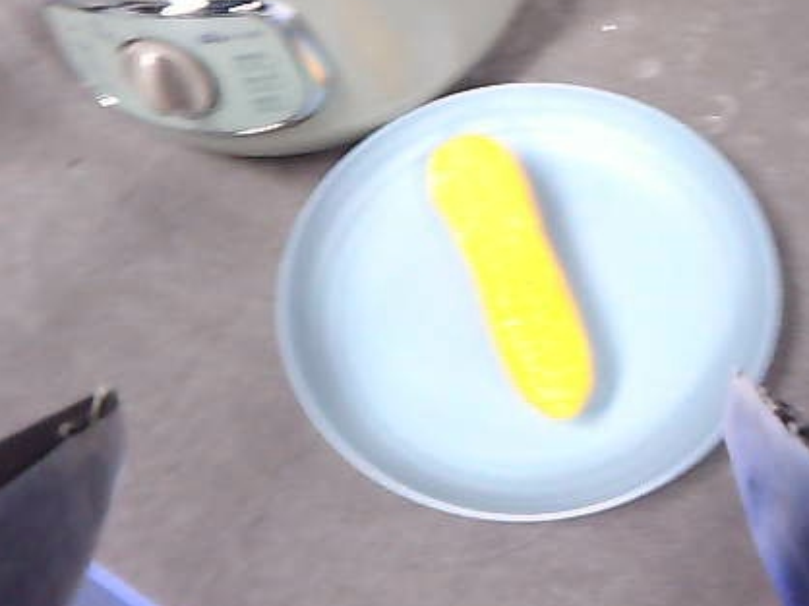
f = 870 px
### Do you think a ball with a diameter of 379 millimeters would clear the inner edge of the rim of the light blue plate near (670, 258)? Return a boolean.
false

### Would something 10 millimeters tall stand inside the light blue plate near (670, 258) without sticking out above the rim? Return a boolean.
true

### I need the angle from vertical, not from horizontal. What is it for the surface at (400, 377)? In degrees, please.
about 88°

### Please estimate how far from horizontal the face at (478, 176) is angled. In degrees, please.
about 3°

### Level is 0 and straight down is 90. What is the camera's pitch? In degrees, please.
about 60°

